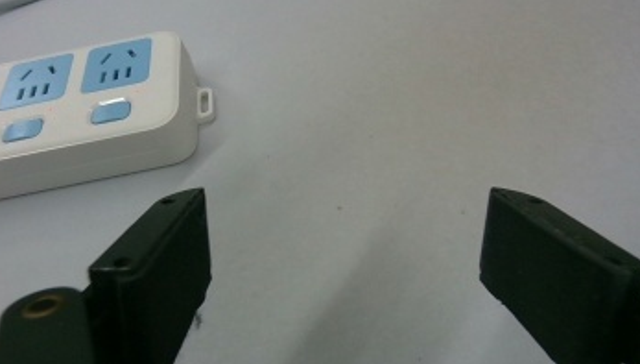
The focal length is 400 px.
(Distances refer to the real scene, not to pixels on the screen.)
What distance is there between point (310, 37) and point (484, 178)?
0.135 meters

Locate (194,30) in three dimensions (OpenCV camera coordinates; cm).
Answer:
(-8.3, -10.0, 26.1)

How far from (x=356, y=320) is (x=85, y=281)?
0.384 ft

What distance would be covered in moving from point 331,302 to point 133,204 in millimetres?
106

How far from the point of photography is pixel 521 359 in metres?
0.140

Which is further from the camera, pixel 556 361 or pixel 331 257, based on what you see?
pixel 331 257

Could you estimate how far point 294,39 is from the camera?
247mm

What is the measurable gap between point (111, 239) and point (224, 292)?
0.204 feet

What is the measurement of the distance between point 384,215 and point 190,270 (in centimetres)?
10.5

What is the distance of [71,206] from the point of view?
0.632ft

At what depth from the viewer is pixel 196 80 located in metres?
0.220

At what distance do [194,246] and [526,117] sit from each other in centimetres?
17.7

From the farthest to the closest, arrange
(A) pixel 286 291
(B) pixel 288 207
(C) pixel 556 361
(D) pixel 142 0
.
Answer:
(D) pixel 142 0
(B) pixel 288 207
(A) pixel 286 291
(C) pixel 556 361

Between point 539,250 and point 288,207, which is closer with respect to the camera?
point 539,250

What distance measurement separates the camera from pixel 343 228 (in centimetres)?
17.4

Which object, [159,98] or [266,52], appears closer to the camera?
[159,98]

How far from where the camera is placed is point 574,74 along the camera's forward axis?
0.212 m

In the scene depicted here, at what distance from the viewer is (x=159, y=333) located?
0.235 ft

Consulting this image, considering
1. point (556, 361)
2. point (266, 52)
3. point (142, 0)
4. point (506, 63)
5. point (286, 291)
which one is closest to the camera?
point (556, 361)

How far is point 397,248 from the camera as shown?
166mm

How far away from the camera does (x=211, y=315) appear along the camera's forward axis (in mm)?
157

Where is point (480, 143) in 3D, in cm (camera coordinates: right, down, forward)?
(7.7, -1.9, 19.3)

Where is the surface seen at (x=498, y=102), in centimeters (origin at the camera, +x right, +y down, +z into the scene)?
(9.2, -4.1, 20.6)
